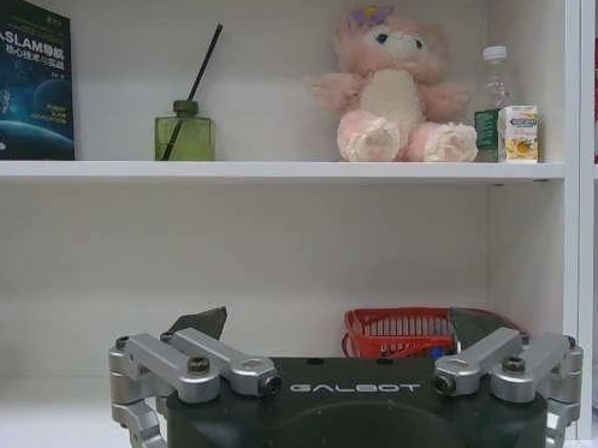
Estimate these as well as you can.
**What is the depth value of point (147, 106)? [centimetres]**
79.5 centimetres

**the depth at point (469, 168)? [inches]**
22.2 inches

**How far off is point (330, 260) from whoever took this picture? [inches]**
31.8 inches

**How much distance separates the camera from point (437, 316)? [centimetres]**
80.2 centimetres

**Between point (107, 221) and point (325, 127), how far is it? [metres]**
0.401 metres

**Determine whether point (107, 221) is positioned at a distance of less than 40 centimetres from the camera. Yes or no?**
No

